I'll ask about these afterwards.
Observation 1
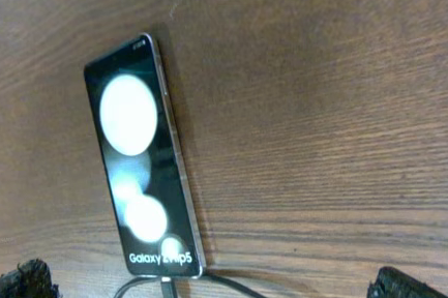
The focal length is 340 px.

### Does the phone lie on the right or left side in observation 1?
left

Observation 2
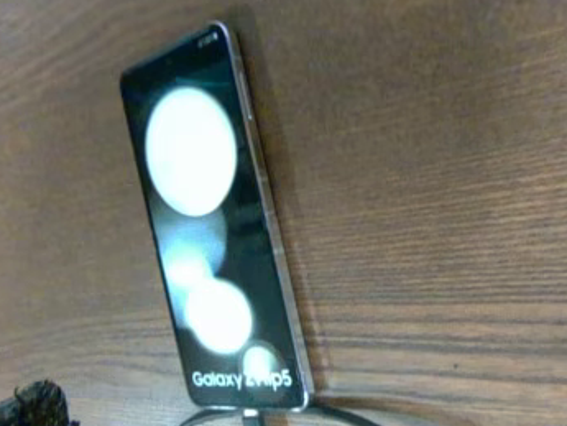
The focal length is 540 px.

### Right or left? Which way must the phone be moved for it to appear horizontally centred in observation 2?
right

